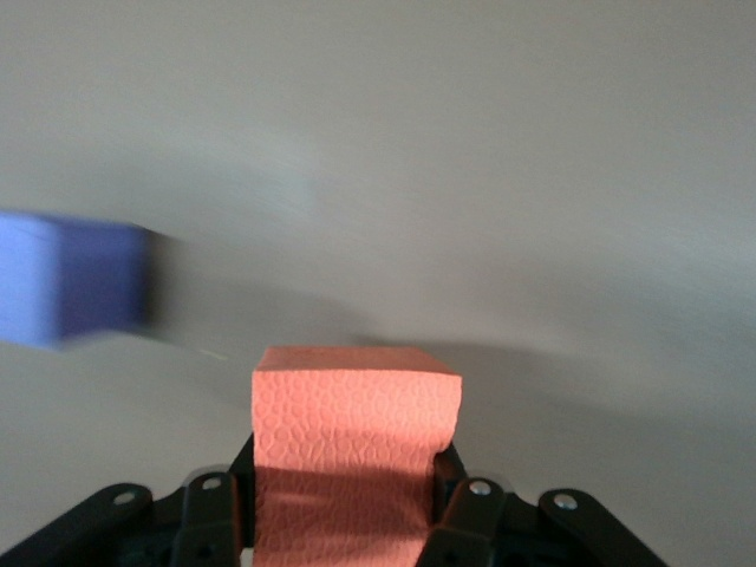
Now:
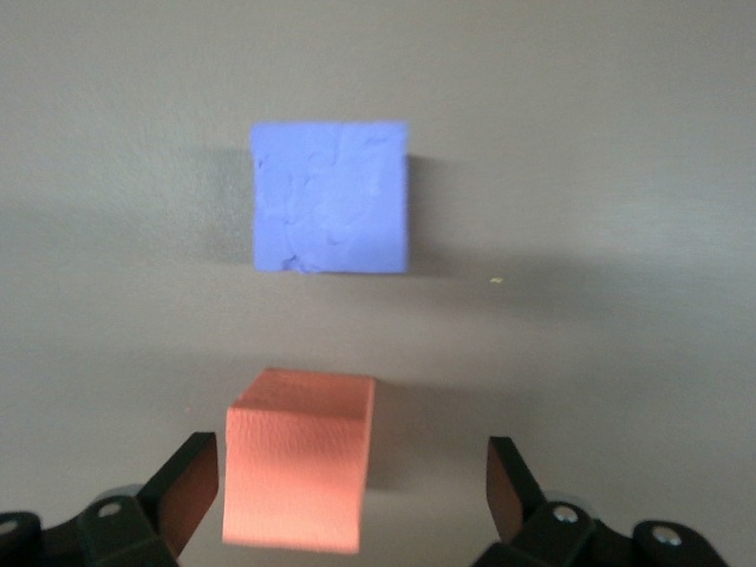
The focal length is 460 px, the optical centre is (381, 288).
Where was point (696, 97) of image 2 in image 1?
[410, 202]
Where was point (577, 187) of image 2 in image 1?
[290, 278]
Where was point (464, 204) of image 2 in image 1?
[190, 281]
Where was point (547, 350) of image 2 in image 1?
hidden
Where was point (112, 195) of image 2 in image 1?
out of view
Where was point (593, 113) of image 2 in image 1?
[308, 208]
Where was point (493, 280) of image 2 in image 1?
[217, 357]
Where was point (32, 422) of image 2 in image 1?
out of view
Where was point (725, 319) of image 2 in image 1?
hidden
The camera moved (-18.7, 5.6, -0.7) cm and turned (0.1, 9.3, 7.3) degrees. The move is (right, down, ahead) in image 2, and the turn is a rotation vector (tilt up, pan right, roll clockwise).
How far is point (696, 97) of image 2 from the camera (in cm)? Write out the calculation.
Match in image 1: (410, 202)
Lens distortion: small
With the camera's turn undone = (410, 202) rotated by (-0.1, -9.3, -7.3) degrees = (324, 204)
Shift in x = 324 - 696 = -372 px
Pixels from centre = 324 - 381 = -57 px
Depth = (focal length * move right - pixels from centre * move ahead) / shift = (460 * (-18.7) - (-57) * (-0.7)) / (-372) = (-8602 - 39.9) / (-372) = -8641.9 / (-372) = 23.2 cm
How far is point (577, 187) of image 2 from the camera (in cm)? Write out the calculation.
Match in image 1: (290, 278)
Lens distortion: small
With the camera's turn undone = (290, 278) rotated by (-0.1, -9.3, -7.3) degrees = (209, 295)
Shift in x = 209 - 577 = -368 px
Pixels from centre = 209 - 381 = -172 px
Depth = (focal length * move right - pixels from centre * move ahead) / shift = (460 * (-18.7) - (-172) * (-0.7)) / (-368) = (-8602 - 120.4) / (-368) = -8722.4 / (-368) = 23.7 cm
